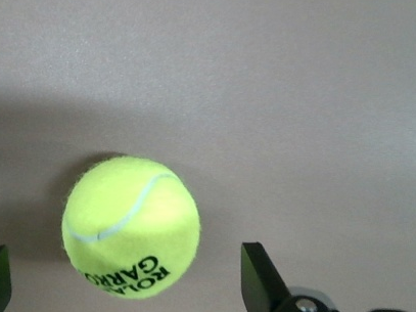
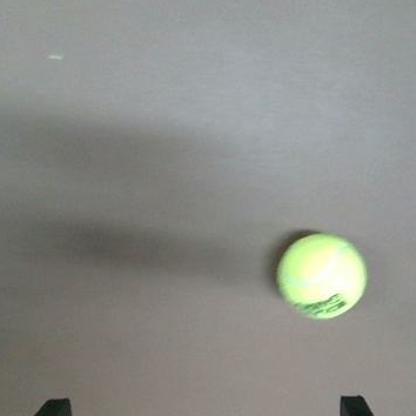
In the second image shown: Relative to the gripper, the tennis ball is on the right.
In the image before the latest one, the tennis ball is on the left.
